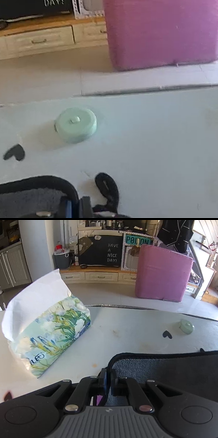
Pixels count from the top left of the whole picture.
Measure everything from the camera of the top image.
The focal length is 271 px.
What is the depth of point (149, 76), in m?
1.56
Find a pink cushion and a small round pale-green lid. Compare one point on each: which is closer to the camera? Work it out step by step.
Pink cushion: pixel (162, 7), depth: about 135.0 cm
Small round pale-green lid: pixel (76, 124), depth: about 32.0 cm
Depths: 32.0 < 135.0
Answer: small round pale-green lid
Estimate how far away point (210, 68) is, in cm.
156.2
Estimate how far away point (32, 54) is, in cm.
187.1
